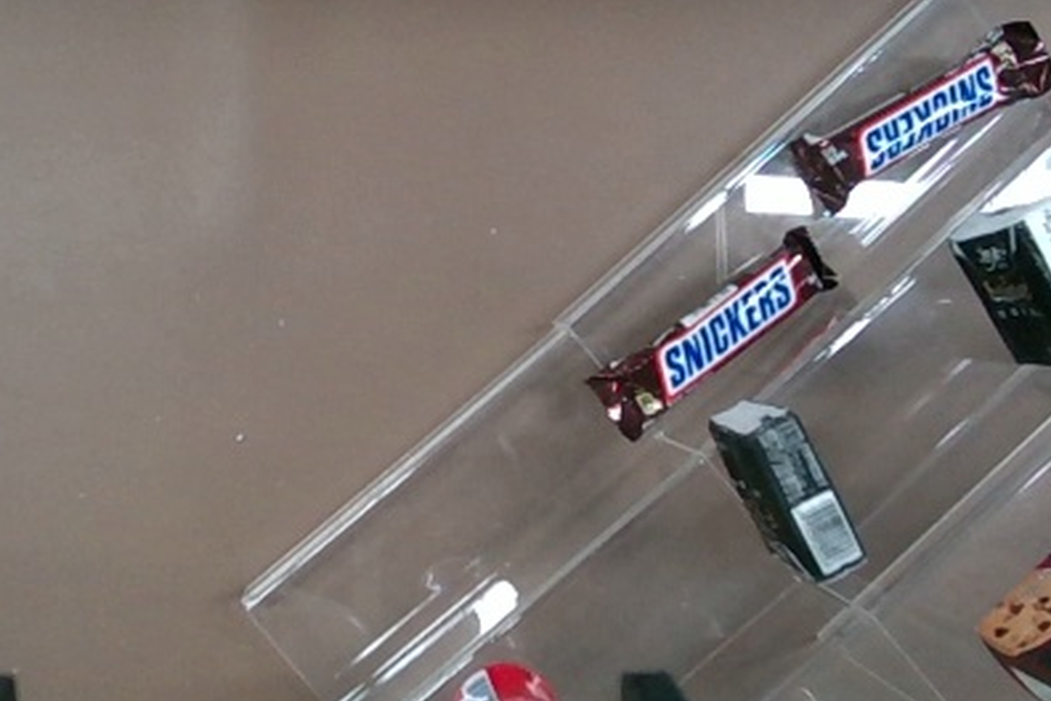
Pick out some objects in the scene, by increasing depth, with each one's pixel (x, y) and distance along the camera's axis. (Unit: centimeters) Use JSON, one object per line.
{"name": "small black box", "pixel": [765, 450], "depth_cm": 44.6}
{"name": "Snickers chocolate bar", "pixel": [635, 389], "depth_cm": 52.3}

